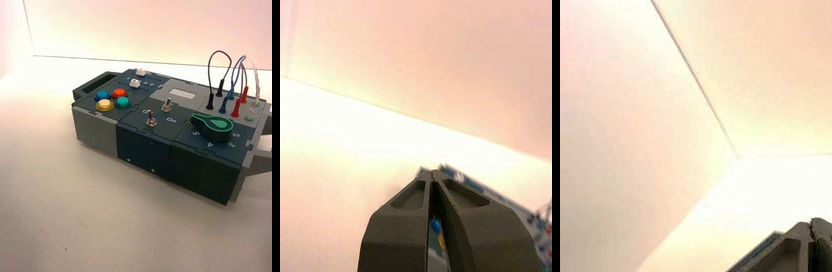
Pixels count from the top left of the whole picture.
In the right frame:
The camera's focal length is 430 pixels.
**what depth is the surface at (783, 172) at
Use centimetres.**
Approx. 92.1 centimetres.

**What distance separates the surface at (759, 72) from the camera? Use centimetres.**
Approx. 85.0 centimetres.

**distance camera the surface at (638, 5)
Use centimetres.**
Approx. 94.4 centimetres.

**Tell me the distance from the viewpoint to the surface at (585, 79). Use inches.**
Approx. 33.6 inches.

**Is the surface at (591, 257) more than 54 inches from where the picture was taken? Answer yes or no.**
No.

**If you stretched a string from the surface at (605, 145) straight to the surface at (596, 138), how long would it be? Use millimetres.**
Approx. 22 millimetres.

